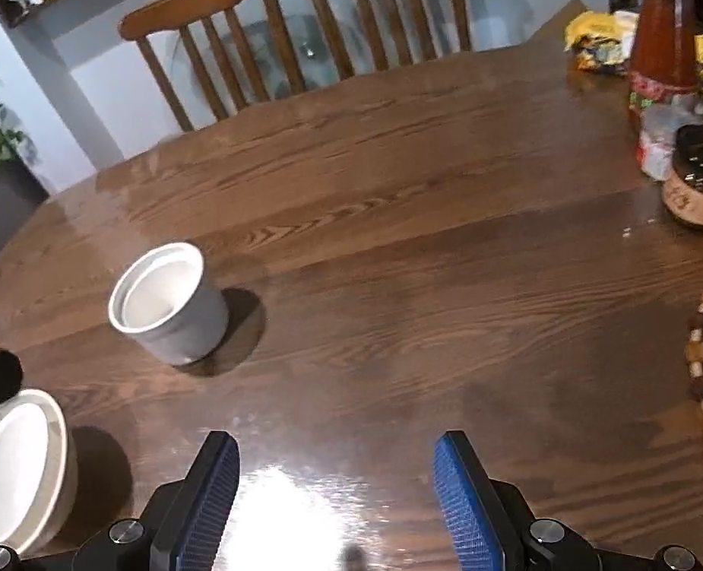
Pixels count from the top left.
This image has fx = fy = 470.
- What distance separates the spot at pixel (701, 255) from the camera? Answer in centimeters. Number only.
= 28.9
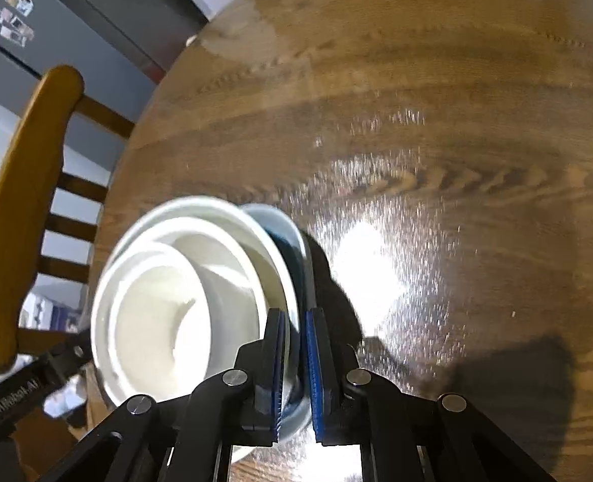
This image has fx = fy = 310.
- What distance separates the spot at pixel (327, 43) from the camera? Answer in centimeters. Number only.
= 25.3
